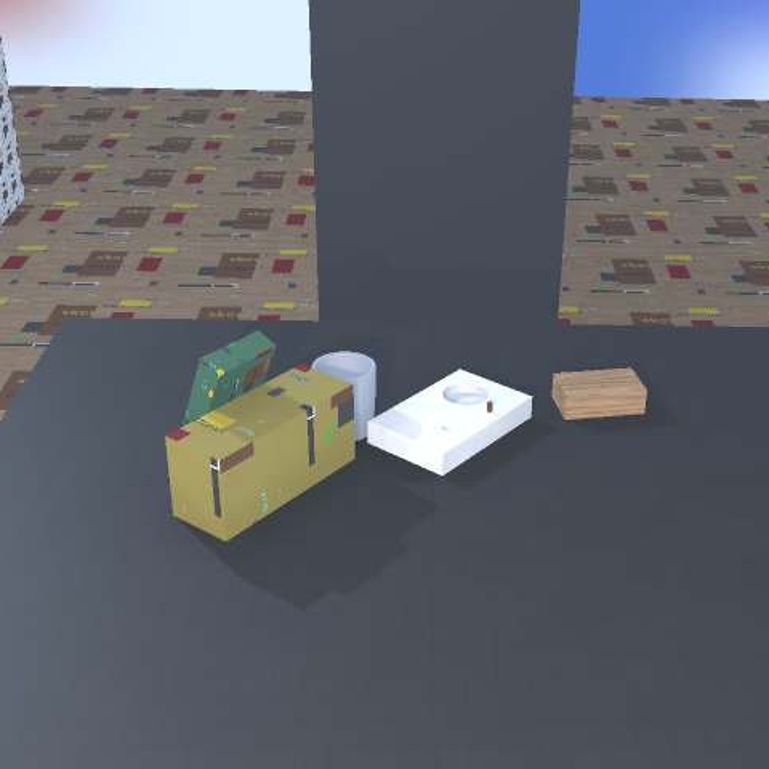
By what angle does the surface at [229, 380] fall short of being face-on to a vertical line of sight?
69°
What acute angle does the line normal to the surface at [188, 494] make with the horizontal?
0°
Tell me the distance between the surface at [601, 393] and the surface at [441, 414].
5.3in
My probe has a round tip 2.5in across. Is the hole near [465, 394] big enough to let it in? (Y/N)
N
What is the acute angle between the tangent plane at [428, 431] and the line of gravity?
90°
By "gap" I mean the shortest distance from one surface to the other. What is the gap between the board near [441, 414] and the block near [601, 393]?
1.0in
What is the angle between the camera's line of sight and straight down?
62°
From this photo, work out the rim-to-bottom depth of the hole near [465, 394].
0.3in
